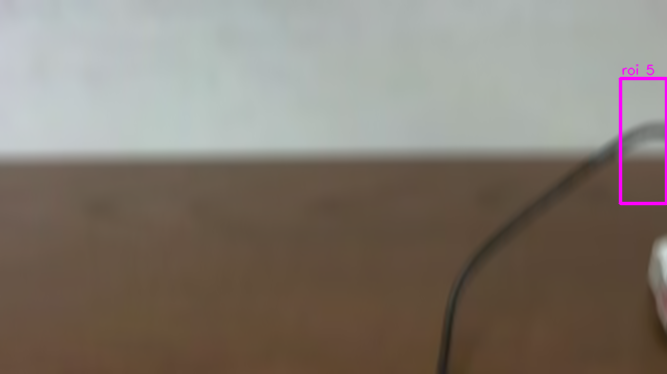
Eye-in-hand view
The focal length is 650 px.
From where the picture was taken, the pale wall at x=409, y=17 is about 22.3 inches away.
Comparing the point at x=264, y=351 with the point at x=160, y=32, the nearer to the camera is the point at x=264, y=351.
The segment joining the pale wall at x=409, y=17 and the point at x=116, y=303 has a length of 12.9 inches.
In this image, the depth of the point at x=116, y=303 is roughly 17.5 inches.
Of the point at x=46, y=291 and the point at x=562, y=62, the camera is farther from the point at x=562, y=62.
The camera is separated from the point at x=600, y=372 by 12.7 inches.
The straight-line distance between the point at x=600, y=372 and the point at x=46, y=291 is 14.4 inches.
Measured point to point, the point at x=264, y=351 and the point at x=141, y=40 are 13.9 inches apart.
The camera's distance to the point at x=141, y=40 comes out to 24.5 inches.
